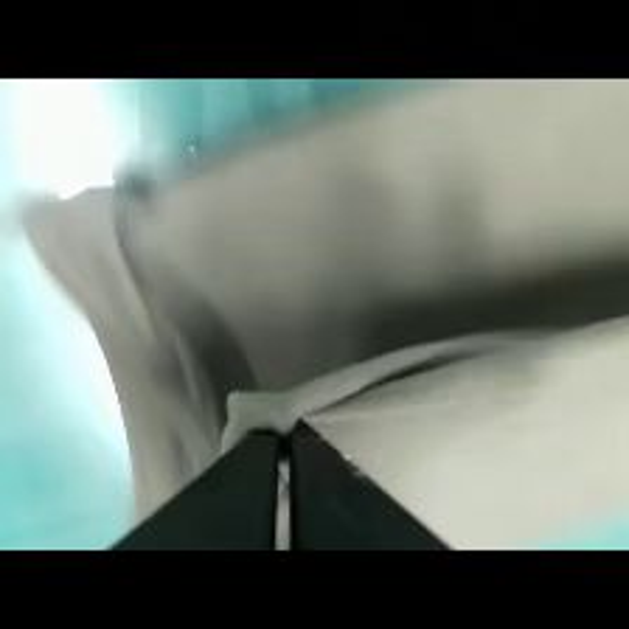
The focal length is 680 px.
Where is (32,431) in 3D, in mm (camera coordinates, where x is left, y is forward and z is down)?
(90, 233, 37)

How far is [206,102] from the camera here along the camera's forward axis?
0.209m

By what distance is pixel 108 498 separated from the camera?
0.244 m

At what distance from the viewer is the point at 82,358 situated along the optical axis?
227 mm

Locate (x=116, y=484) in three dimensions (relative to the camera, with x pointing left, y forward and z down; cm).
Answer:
(6.4, 24.2, 5.7)

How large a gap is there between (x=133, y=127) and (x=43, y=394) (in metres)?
0.094

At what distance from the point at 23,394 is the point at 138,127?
0.319 feet

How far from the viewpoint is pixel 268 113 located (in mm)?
209

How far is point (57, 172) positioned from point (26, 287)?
38mm

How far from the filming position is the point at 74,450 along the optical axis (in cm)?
23.7

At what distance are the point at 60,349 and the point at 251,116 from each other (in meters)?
0.099

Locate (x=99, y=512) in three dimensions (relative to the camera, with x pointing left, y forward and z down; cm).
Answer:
(7.0, 24.5, 6.8)

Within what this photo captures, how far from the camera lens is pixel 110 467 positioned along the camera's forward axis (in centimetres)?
24.1

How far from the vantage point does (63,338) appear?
224 millimetres

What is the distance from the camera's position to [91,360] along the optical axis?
227 mm

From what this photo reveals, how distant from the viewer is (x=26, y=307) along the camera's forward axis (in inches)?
8.63
